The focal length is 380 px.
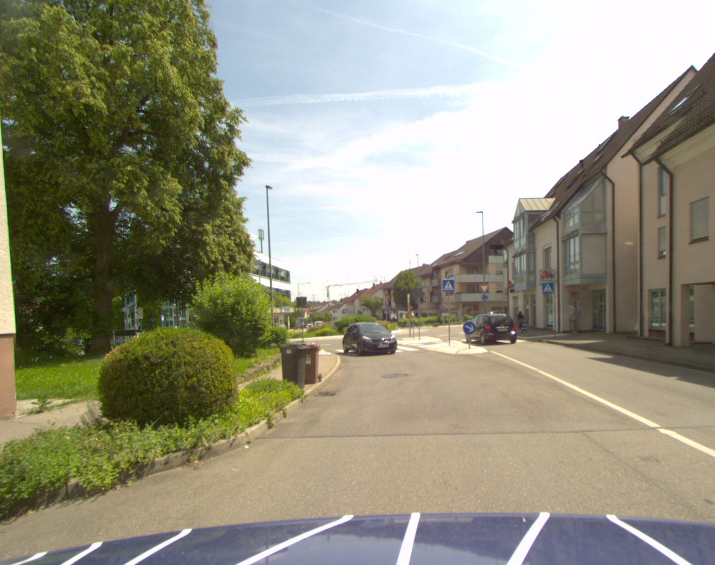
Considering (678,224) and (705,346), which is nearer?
(705,346)

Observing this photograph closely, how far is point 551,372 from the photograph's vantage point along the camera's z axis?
8.96 metres

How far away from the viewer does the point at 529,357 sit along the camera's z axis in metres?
12.1

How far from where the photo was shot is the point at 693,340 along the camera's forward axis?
1279 centimetres

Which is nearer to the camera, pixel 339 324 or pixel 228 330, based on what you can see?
pixel 228 330

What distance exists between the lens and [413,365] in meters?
12.1

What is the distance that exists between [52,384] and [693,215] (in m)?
18.9

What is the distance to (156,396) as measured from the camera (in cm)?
458

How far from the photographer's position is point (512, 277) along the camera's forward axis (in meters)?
33.9

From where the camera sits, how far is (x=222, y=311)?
12121 millimetres

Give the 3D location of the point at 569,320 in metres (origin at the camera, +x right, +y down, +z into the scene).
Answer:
(13.51, 2.36, 22.30)

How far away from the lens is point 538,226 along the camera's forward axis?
1037 inches

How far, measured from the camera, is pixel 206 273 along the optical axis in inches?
650

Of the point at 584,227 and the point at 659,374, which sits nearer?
the point at 659,374

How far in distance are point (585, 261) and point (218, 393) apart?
21422 mm

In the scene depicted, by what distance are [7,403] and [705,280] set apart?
55.1ft

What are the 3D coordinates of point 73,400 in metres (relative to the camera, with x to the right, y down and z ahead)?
(-4.99, 2.17, 7.54)

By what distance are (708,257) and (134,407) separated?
594 inches

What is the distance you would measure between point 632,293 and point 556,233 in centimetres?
609

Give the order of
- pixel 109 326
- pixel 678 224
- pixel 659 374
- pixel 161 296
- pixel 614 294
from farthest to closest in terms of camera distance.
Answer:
pixel 614 294 → pixel 161 296 → pixel 109 326 → pixel 678 224 → pixel 659 374

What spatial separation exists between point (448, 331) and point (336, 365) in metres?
19.8

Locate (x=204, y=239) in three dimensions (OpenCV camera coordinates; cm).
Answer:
(-559, -152, 1582)

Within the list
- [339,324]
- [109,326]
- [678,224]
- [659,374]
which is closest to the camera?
[659,374]
